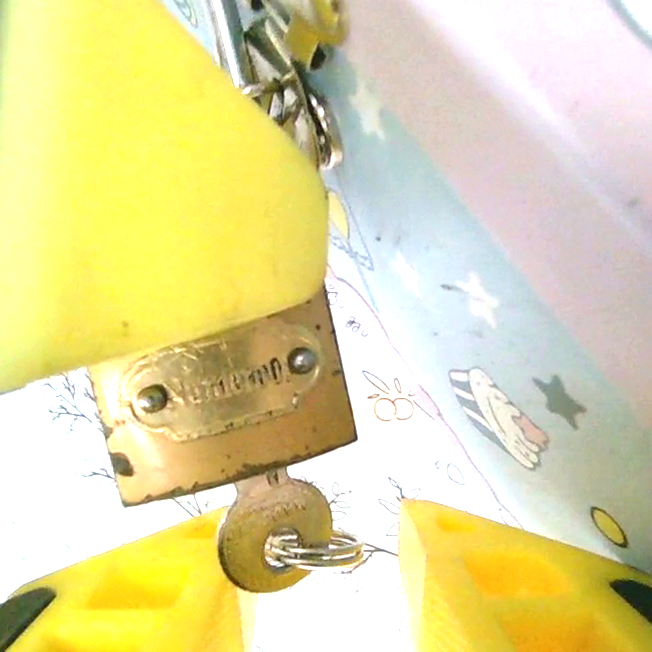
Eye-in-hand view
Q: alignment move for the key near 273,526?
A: left by 0.008 meters; up by 0.019 meters
